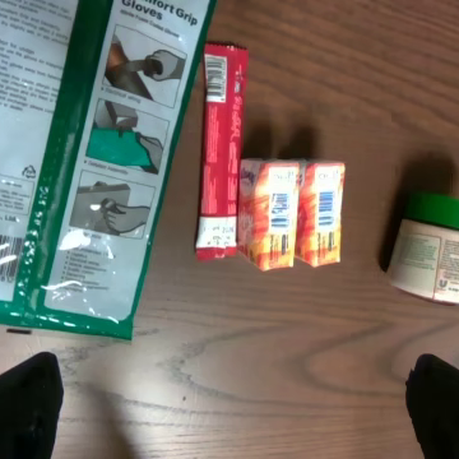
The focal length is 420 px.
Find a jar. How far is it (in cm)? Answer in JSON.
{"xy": [445, 230], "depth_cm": 32.2}
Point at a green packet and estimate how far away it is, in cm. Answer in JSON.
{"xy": [82, 65], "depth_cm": 26.0}
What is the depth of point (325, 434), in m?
0.401
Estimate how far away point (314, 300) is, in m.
0.366
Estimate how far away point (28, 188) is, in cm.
26.5
